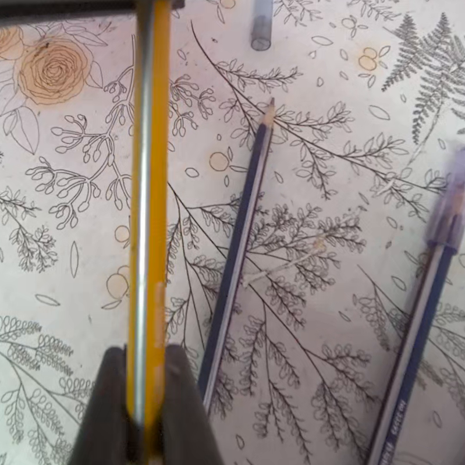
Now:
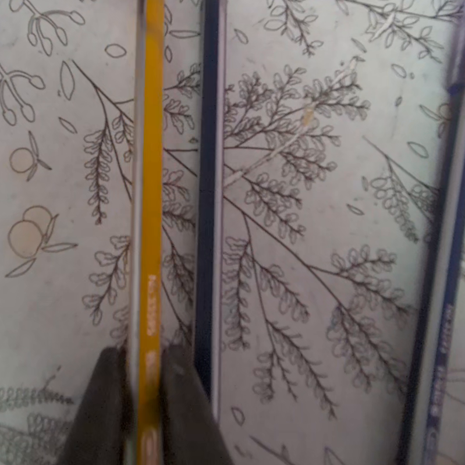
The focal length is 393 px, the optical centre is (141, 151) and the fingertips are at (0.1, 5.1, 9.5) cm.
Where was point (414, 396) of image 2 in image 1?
[368, 461]
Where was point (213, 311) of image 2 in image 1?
[233, 364]
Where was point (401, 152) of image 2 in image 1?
[385, 282]
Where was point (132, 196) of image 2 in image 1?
[189, 273]
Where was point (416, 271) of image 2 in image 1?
[384, 371]
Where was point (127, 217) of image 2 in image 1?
[184, 286]
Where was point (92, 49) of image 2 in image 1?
[177, 169]
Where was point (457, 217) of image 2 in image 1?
[417, 339]
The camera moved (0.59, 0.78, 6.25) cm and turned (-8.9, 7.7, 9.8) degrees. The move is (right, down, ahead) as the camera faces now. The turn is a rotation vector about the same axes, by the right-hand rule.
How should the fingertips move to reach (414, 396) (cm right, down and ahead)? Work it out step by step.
In image 1: (368, 461)
Lens distortion: small
With the camera's turn undone = (368, 461) rotated by (8.9, -7.7, -9.8) degrees = (322, 325)
Parallax in x = 322 - 414 = -92 px
Pixels from centre = 322 - 141 = 181 px
Depth = (focal length · move right - pixels from centre · move ahead) / parallax = (393 · 0.59 - 181 · 6.25) / (-92) = (231.87 - 1131.25) / (-92) = -899.38 / (-92) = 9.8 cm
Right of the camera ≈ 6.8 cm
Down from the camera ≈ 5.7 cm
Offset = (right, down, depth) - fingertips = (6.8, 5.7, 9.8) - (0.1, 5.1, 9.5) = (6.7, 0.6, 0.3) cm
If I closed now, would that point be between the fingertips? no
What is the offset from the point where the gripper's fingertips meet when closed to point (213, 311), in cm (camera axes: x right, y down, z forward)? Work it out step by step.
In image 1: (233, 364)
Lens distortion: small, but non-square pixels can throw off triangulation
Depth by eye ≈ 10.2 cm
Right of the camera ≈ 1.9 cm
Down from the camera ≈ 3.9 cm
Offset = (right, down, depth) - fingertips = (1.9, 3.9, 10.2) - (0.1, 5.1, 9.5) = (1.8, -1.2, 0.7) cm
If I closed now, would that point be between the fingertips? maybe
